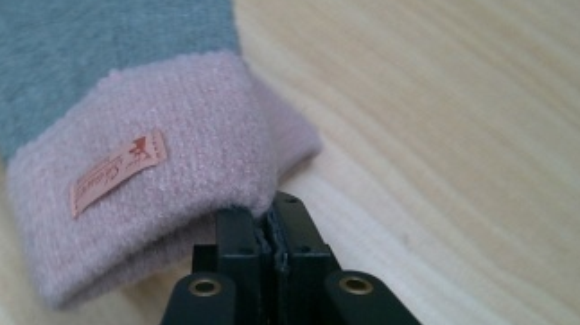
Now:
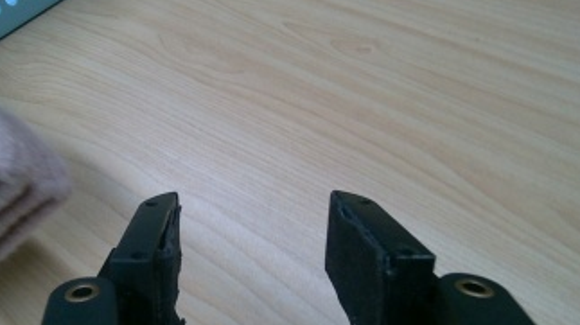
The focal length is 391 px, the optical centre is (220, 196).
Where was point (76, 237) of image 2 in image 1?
hidden
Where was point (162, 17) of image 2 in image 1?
out of view
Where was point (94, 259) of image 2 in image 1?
hidden
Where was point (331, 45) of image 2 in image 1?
out of view
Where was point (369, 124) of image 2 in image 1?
[518, 44]
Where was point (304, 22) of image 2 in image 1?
out of view
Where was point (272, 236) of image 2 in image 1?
[410, 139]
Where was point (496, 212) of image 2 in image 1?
out of view
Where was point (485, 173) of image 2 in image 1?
out of view
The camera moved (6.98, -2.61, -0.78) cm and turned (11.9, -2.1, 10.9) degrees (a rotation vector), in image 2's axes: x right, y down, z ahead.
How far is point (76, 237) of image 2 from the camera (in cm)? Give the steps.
Same point in image 1: hidden, so can't triangulate
Depth by eye ~ 20.0 cm
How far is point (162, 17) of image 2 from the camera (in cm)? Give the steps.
Same point in image 1: out of view, so can't triangulate
Depth by eye ~ 30.2 cm
